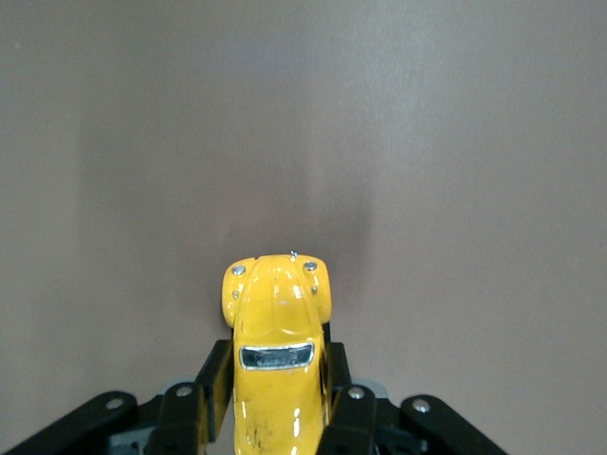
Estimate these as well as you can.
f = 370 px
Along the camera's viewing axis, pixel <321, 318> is fifteen centimetres out.
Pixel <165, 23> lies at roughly eighteen centimetres from the camera.
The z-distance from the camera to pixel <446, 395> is eighteen centimetres.
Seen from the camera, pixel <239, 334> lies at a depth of fourteen centimetres.
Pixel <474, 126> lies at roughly eighteen centimetres from the camera.
